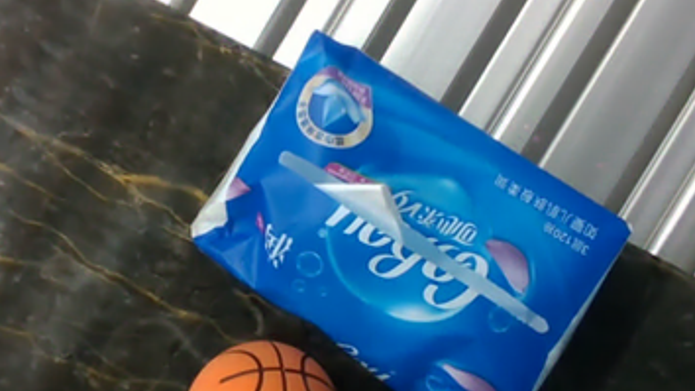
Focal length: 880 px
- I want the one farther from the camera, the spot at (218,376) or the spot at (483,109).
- the spot at (483,109)
